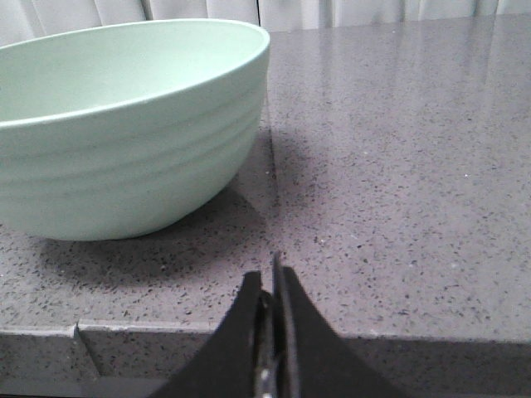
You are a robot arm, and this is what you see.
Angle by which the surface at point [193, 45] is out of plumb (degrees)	12
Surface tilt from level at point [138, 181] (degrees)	74
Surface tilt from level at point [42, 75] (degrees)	78
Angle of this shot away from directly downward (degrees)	57
